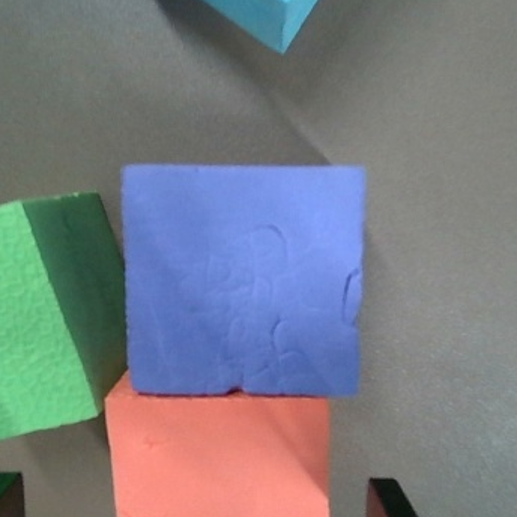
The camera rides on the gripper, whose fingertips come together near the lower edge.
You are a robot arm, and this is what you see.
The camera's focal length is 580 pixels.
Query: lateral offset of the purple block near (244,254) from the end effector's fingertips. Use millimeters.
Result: 13mm right.
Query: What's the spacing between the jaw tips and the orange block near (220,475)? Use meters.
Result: Approximately 0.021m.
